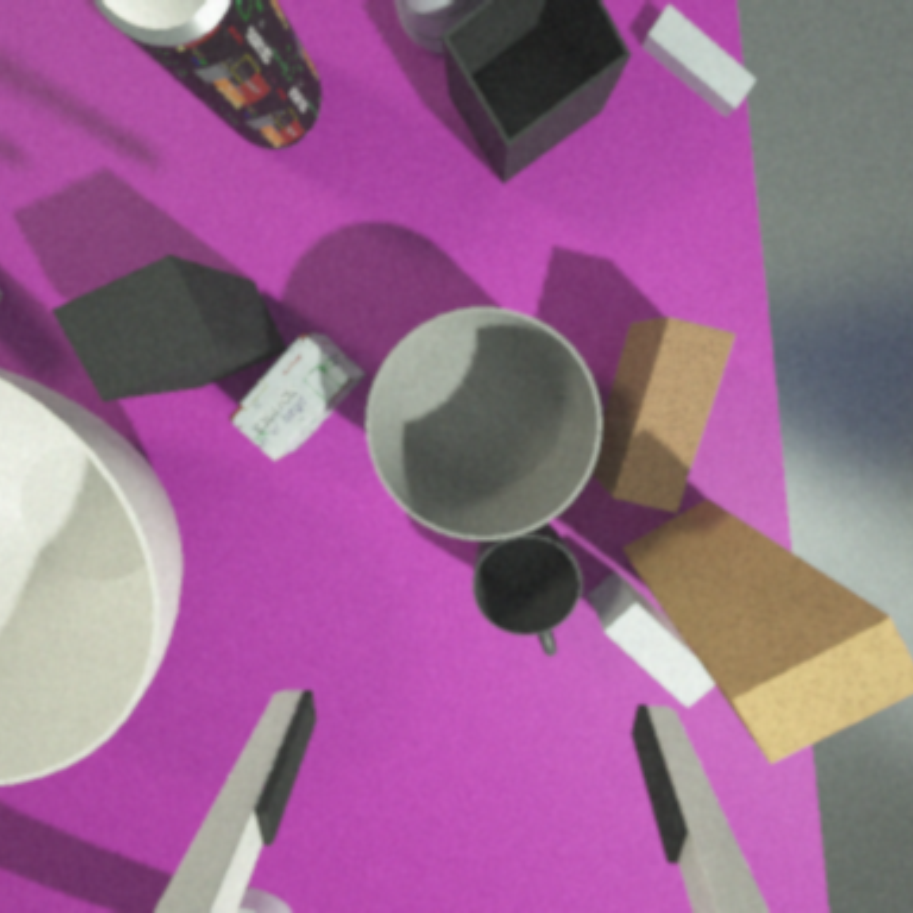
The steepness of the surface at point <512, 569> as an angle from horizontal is 1°.
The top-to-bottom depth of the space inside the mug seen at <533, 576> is 2.4 in.
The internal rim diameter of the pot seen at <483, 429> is 4.9 in.
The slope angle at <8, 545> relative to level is 49°.
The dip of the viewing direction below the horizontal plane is 78°.
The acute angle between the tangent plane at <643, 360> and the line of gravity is 1°.
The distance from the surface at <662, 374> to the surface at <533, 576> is 7.2 in.
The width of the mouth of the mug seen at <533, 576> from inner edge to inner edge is 2.7 in.
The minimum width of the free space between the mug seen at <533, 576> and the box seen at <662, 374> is 1.7 in.
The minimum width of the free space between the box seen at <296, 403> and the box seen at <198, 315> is 0.4 in.
